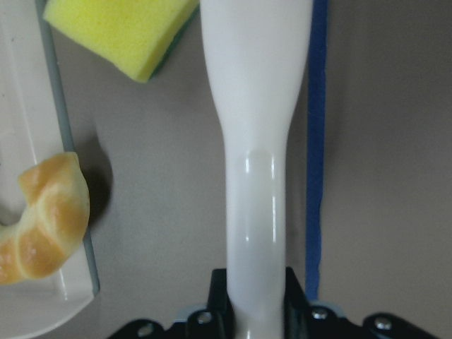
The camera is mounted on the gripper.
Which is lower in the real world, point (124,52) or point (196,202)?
point (196,202)
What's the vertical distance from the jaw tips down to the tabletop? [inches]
about 1.9 inches
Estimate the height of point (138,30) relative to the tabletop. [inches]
about 1.0 inches
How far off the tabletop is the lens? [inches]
about 7.5 inches
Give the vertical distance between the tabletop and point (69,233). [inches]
about 1.2 inches
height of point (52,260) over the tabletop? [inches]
about 1.2 inches
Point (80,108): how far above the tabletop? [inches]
about 0.0 inches
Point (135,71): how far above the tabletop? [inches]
about 0.9 inches
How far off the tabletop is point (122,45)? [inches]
about 1.0 inches
